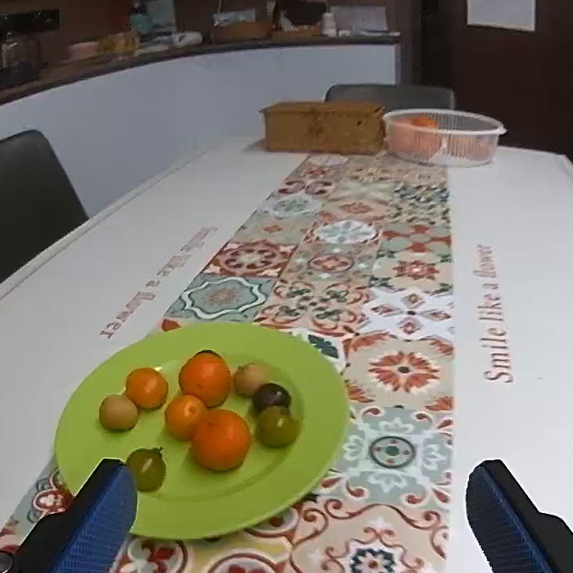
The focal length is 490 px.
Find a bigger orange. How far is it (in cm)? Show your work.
Position in the image: (222, 437)
Edge pixels: (207, 467), (235, 413)
Span in pixels = √((235 − 207)² + (467 − 413)²) = 61 px
Actual span ≈ 4.0 cm
Depth = focal length × actual span / span in pixels = 490 × 4.0 / 61 = 32.1 cm
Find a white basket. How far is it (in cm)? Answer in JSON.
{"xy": [450, 138], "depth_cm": 89.0}
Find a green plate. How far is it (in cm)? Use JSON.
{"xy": [196, 505], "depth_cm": 28.5}
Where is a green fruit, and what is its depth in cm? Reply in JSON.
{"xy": [275, 426], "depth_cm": 32.4}
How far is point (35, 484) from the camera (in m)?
0.31
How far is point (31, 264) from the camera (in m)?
0.64
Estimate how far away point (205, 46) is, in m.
1.83
